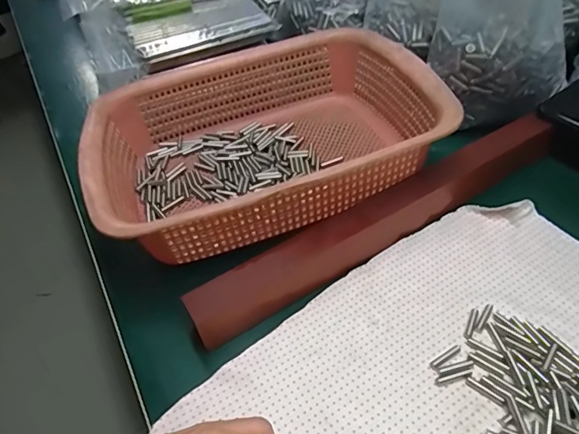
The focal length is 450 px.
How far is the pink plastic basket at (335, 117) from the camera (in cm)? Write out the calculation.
Endpoints: (85, 208), (452, 92)
Actual size ≈ 35.5 cm
Size in pixels = √((452 - 85)² + (208 - 92)²) = 385 px
Depth = focal length · actual size / size in pixels = 450 · 35.5 / 385 = 41.5 cm
